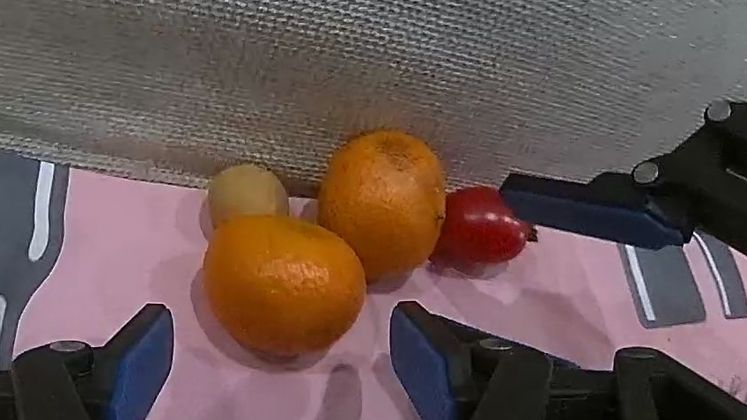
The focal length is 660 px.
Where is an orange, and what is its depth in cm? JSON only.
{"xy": [284, 282], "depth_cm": 16.6}
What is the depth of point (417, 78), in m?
0.214
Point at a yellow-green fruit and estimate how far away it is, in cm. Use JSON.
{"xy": [245, 190], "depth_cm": 20.3}
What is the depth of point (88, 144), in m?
0.217
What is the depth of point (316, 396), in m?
0.186
